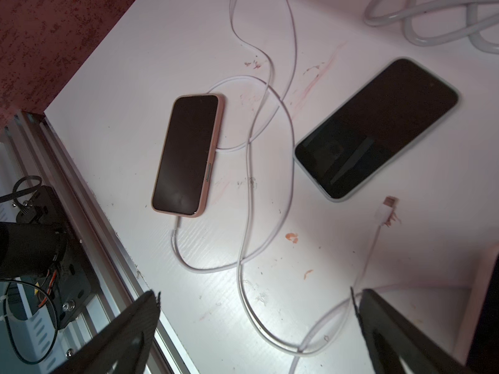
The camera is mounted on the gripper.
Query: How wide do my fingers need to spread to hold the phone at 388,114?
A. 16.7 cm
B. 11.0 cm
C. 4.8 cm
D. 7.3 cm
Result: D. 7.3 cm
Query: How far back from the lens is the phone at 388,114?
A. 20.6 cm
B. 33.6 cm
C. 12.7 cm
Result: A. 20.6 cm
